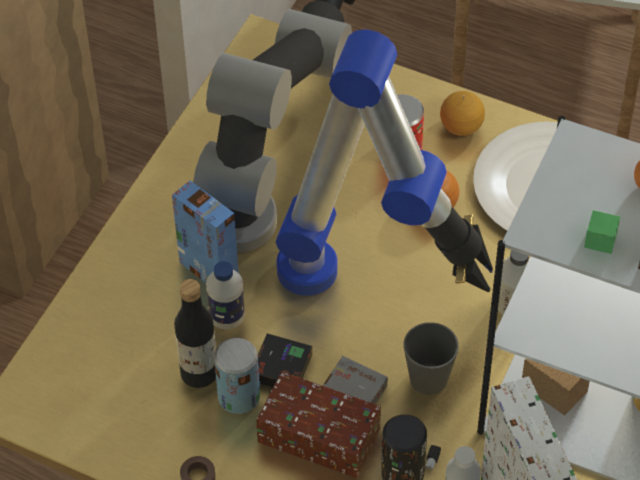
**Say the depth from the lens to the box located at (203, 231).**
3.00 metres

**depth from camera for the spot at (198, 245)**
3.05 metres

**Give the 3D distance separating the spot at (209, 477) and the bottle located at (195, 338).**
0.21 metres

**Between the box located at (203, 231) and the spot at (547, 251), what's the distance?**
0.67 metres

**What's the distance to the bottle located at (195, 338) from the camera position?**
2.89 metres

